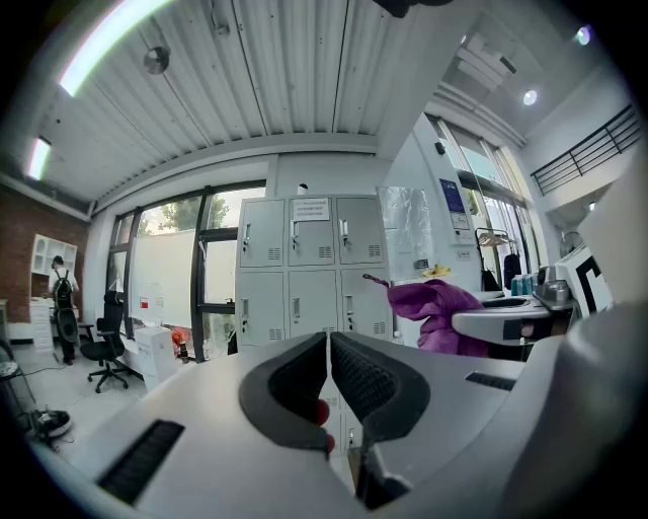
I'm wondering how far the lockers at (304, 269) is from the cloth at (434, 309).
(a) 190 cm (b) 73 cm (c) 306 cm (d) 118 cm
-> b
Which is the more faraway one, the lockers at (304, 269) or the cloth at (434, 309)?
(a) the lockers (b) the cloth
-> a
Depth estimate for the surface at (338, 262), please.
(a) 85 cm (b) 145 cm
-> a
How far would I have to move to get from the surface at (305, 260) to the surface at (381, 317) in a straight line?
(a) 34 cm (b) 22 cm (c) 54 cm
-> c
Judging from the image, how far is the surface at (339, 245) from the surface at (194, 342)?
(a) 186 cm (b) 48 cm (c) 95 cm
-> a
